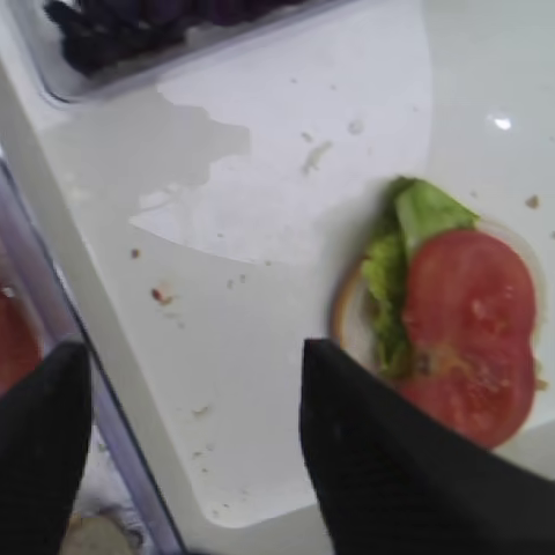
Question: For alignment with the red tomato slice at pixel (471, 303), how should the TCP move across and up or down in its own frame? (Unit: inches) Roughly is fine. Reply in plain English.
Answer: The alignment correction needed for the red tomato slice at pixel (471, 303) in gripper coordinates is 4 in to the right and 1 in down.

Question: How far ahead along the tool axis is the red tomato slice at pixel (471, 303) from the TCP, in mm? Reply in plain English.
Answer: Along where the gripper points, the separation between its tips and the red tomato slice at pixel (471, 303) is 89 mm.

